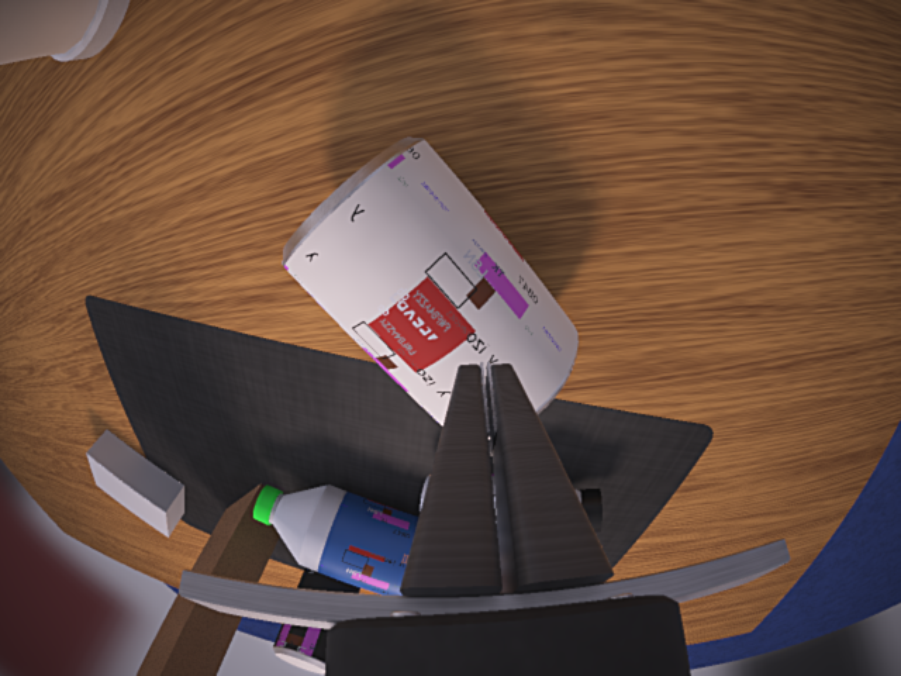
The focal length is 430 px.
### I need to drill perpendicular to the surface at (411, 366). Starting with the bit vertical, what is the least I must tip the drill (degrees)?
Around 15°

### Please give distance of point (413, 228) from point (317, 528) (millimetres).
Around 233mm

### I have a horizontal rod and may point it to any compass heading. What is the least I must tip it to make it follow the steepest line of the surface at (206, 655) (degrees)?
Around 90°

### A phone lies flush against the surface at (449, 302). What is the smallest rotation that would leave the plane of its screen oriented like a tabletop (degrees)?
Around 27°

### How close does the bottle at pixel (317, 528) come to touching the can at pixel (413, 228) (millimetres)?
Around 134mm

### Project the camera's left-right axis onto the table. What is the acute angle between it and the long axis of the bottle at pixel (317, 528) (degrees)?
Around 18°

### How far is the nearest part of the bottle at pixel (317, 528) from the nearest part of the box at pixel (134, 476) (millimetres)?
Around 158mm

